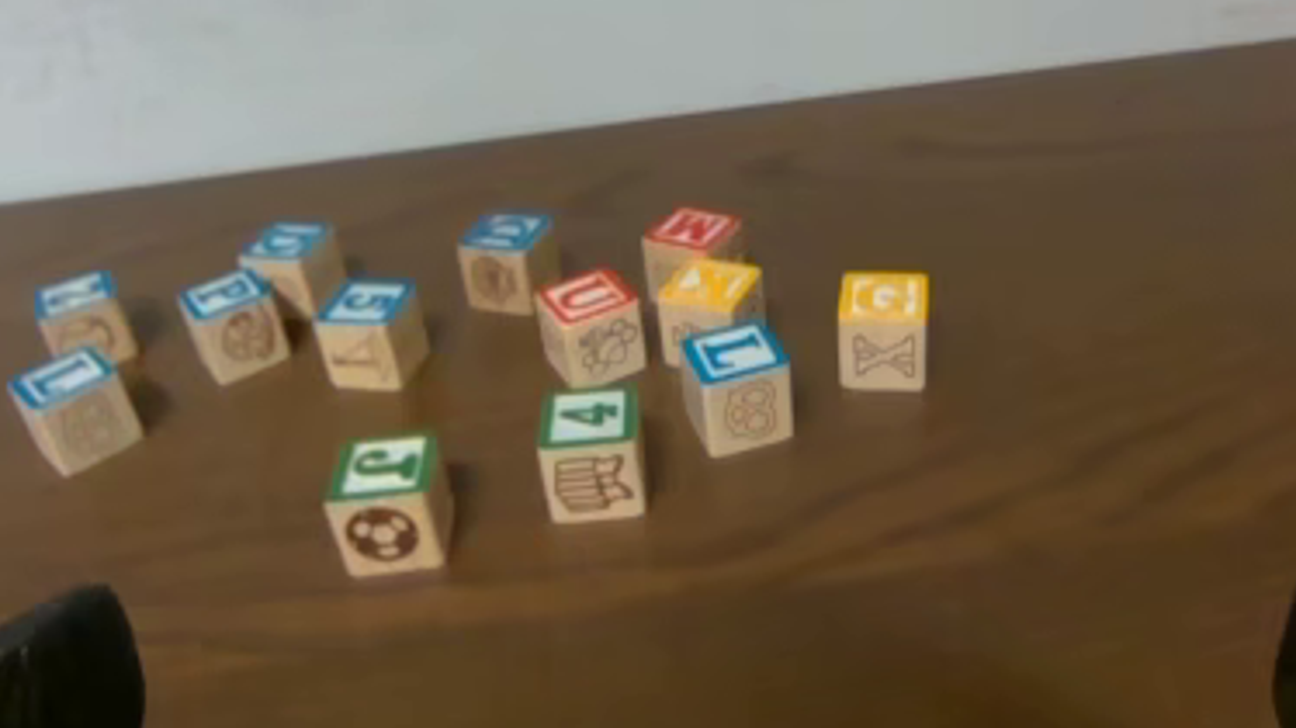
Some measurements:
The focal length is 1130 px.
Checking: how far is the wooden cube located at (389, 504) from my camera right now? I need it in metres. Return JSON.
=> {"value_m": 0.330}
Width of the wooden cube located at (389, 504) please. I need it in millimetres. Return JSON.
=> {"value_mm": 35}
